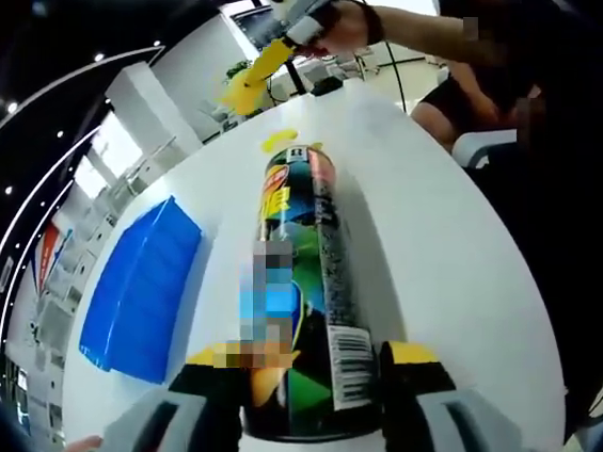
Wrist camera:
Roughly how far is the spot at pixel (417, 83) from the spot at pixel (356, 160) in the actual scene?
289.1 centimetres
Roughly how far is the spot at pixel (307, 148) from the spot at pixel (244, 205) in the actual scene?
14.6 centimetres
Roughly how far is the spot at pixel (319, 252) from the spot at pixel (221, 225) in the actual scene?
22.2 centimetres
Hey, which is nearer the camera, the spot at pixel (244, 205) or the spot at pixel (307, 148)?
the spot at pixel (307, 148)
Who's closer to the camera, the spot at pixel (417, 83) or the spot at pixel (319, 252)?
the spot at pixel (319, 252)
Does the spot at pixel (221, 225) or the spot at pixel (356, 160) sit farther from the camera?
the spot at pixel (221, 225)
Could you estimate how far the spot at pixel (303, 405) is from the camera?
6.0 centimetres
